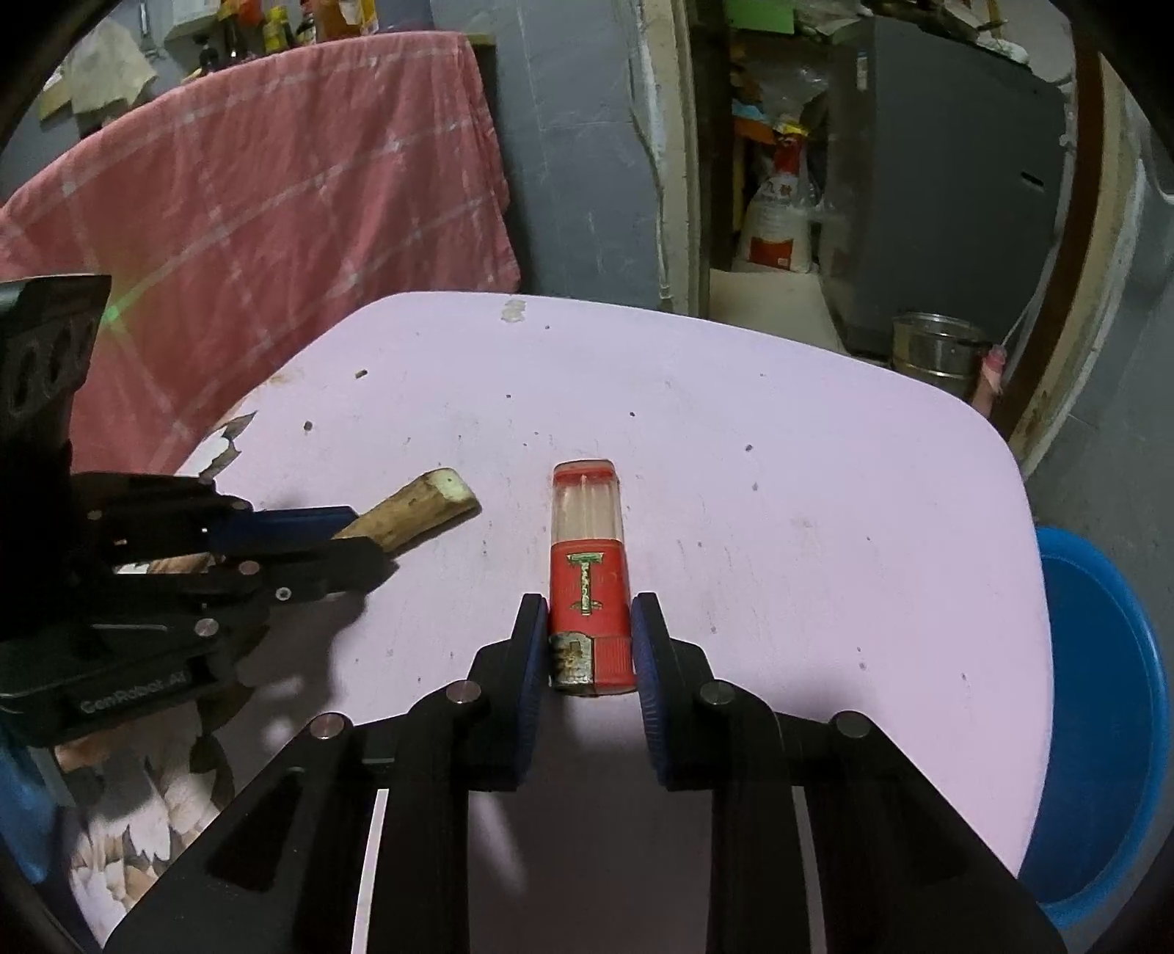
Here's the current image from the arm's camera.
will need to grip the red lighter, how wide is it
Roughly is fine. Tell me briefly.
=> Edge to edge, the red lighter spans 2 centimetres.
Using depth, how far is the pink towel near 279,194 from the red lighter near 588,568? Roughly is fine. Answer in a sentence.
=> The distance separating the pink towel near 279,194 and the red lighter near 588,568 is roughly 38 centimetres.
